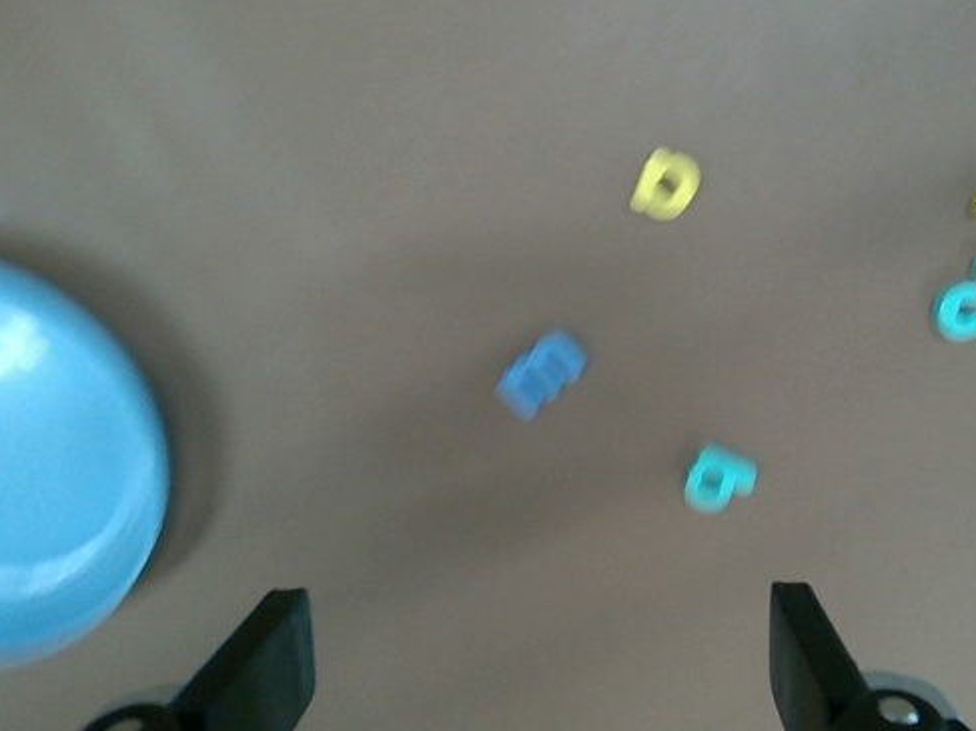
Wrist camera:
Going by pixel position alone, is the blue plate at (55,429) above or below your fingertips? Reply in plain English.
The blue plate at (55,429) appears above the fingertips in the image.
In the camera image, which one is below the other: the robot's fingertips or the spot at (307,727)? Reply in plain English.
In the camera image, the spot at (307,727) is below the robot's fingertips.
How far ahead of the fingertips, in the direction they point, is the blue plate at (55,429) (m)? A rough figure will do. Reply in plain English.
That'd be 0.20m.
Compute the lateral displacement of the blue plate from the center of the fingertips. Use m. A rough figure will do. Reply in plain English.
Something like 0.25m left.
